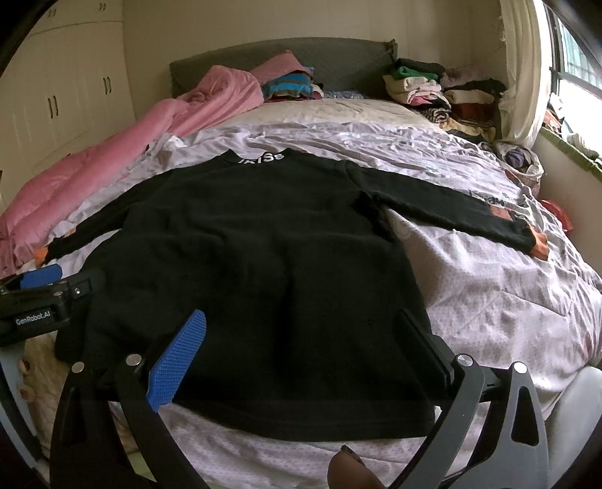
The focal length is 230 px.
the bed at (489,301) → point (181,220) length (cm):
40.3
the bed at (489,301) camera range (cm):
17.7
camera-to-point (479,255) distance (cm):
21.7
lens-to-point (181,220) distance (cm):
30.0
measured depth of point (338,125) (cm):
66.0
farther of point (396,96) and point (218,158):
point (396,96)
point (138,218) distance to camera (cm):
30.5
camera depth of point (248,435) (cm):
12.6
